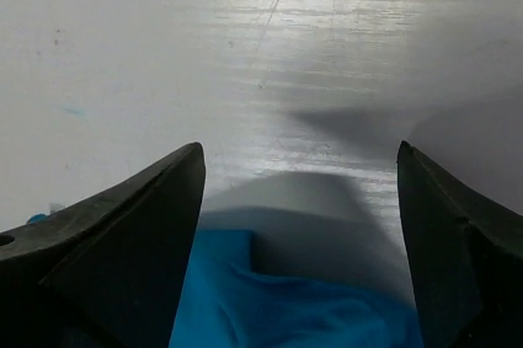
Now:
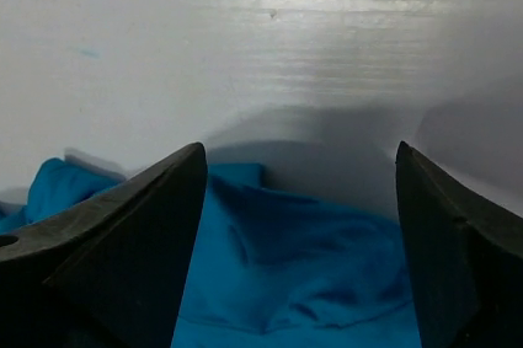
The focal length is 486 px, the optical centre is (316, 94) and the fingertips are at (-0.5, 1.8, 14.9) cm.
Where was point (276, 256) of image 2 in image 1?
[266, 339]
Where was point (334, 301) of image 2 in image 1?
out of view
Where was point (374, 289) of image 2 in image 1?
out of view
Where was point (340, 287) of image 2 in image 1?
out of view
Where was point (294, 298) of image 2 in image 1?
out of view
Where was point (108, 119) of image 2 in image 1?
[95, 178]
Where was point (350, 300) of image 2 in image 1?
out of view
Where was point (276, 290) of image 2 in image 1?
out of view
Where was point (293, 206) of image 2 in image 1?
[284, 288]
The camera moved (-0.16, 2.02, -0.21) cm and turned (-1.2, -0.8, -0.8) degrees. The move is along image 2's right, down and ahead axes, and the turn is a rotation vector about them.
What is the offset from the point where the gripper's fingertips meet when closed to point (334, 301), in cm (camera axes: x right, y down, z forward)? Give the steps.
Match in image 1: out of view, so can't triangulate
Estimated depth ≈ 16.0 cm
Right of the camera = (x − centre x) × depth ÷ focal length = (334 − 316) × 16.0 ÷ 486 = 0.6 cm
Down from the camera = (y − centre y) × depth ÷ focal length = (301 − 94) × 16.0 ÷ 486 = 6.8 cm
From the fingertips = (right, down, depth) − fingertips = (0.6, 6.8, 16.0) − (-0.5, 1.8, 14.9) = (1.1, 5.0, 1.1) cm
Would closing now pinch that exact spot? no
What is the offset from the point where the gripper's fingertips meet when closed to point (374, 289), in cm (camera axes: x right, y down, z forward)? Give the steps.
Match in image 1: out of view, so can't triangulate
Estimated depth ≈ 15.5 cm
Right of the camera = (x − centre x) × depth ÷ focal length = (374 − 316) × 15.5 ÷ 486 = 1.8 cm
Down from the camera = (y − centre y) × depth ÷ focal length = (289 − 94) × 15.5 ÷ 486 = 6.2 cm
From the fingertips = (right, down, depth) − fingertips = (1.8, 6.2, 15.5) − (-0.5, 1.8, 14.9) = (2.3, 4.4, 0.6) cm
Would closing now pinch that exact spot? no
